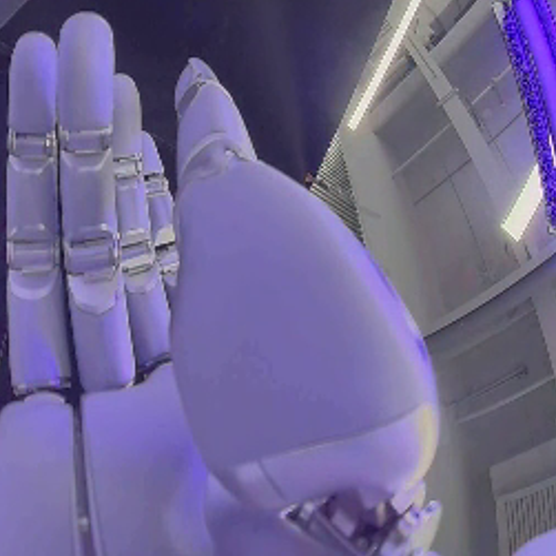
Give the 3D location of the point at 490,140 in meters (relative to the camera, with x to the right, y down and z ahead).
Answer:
(1.971, -0.849, 2.237)

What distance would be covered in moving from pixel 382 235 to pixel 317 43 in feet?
4.418

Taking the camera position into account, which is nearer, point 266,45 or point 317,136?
point 266,45

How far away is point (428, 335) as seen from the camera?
199.3cm

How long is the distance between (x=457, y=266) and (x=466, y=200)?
46.6 cm

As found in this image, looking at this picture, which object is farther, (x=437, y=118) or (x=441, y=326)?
(x=437, y=118)

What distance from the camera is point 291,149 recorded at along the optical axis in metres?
1.107

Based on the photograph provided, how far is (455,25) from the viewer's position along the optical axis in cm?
230.0

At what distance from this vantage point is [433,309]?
2287 mm

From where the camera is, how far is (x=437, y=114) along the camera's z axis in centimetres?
252.0

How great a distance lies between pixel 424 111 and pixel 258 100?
243.7 cm

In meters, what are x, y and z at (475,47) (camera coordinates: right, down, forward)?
(2.078, -1.667, 2.270)

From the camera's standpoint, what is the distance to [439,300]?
249.1 centimetres

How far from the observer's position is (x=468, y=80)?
7.710 feet

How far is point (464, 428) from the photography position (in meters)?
2.111

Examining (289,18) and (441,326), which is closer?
(289,18)

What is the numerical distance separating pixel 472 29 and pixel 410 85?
853mm

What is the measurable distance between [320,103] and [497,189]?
1530mm

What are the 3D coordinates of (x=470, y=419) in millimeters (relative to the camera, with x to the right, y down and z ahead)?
(1492, 956, 2082)

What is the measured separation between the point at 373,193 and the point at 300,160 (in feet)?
4.004

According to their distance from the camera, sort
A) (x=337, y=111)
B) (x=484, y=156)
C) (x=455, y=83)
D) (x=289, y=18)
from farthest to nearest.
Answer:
(x=455, y=83) > (x=484, y=156) > (x=337, y=111) > (x=289, y=18)

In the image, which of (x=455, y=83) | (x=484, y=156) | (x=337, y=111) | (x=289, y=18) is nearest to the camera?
(x=289, y=18)

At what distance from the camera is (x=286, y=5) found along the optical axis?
759mm
